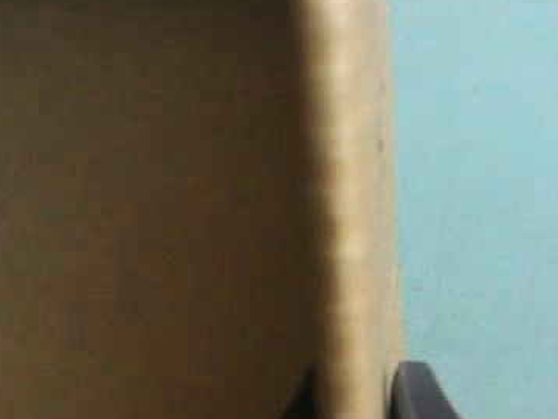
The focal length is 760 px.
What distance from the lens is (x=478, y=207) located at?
457mm

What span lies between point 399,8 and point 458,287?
19.1 centimetres

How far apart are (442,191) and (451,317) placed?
7.8 centimetres

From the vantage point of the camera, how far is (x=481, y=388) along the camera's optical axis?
0.42 m

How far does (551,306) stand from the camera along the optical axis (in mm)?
440

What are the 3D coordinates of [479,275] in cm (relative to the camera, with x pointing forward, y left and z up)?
(44.0, -11.8, -3.9)

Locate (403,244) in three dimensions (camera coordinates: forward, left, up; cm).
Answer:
(44.0, -7.2, -2.0)

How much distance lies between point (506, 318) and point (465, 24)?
0.20 meters

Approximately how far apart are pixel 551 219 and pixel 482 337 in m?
0.09

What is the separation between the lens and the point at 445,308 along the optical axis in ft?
1.41

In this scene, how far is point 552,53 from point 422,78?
0.10 meters

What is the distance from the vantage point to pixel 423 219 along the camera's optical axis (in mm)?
448

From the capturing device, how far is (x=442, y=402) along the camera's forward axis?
10.3 cm

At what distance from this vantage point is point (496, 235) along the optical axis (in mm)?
452

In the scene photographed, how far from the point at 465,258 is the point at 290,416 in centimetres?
36.0

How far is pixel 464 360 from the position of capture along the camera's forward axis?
0.42m

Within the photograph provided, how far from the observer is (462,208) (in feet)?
1.49

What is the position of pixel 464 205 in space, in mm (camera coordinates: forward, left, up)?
(456, -112, 2)
